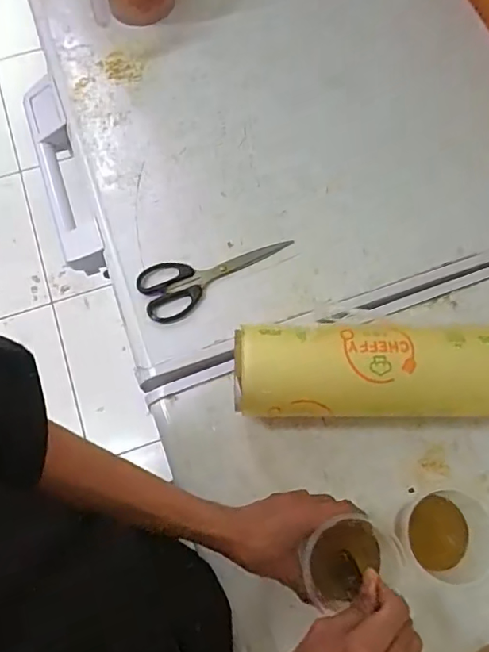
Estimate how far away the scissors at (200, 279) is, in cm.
63.2
